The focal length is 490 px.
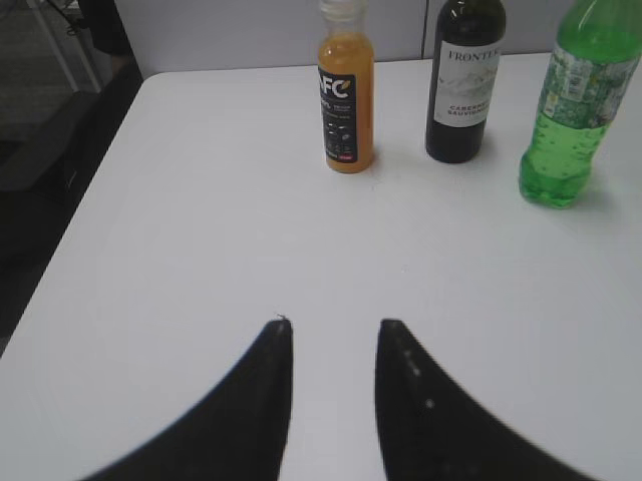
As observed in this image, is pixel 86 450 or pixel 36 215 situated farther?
pixel 36 215

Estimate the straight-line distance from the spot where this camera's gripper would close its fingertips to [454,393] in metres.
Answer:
0.041

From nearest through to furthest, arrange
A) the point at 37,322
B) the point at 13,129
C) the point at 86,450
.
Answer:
1. the point at 86,450
2. the point at 37,322
3. the point at 13,129

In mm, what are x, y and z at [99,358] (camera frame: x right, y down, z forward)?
(-177, 104, 391)

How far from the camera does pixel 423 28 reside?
0.657m

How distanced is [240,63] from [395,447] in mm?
665

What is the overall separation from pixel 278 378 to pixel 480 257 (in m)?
0.382

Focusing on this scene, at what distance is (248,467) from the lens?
0.064 m

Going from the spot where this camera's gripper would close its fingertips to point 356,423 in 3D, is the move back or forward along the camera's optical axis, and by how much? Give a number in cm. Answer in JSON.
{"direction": "forward", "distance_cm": 22.7}

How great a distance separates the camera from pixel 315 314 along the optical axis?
41.1cm

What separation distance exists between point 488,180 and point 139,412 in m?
0.386

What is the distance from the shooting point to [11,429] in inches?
13.92

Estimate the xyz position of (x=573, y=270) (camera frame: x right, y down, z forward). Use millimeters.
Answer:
(216, 38, 430)

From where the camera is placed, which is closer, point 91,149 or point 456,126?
point 456,126

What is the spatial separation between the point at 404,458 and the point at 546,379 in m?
0.320

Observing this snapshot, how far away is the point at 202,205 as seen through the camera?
1.664 feet

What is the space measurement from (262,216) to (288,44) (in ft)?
0.973

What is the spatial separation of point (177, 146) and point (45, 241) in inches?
7.60

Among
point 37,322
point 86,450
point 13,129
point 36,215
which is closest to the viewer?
point 86,450

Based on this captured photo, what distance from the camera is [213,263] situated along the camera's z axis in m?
0.454

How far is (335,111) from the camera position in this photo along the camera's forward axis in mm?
473

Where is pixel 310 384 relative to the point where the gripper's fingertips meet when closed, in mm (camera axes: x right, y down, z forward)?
(-12, 85, 248)

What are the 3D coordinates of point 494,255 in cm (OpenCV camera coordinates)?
(15.3, 2.6, 44.5)

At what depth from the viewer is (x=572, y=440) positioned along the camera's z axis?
1.091ft

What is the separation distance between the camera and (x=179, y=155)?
56.6 cm

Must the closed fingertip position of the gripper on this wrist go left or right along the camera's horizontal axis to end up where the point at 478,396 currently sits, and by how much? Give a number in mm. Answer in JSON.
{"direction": "right", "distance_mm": 109}

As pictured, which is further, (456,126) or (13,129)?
(13,129)
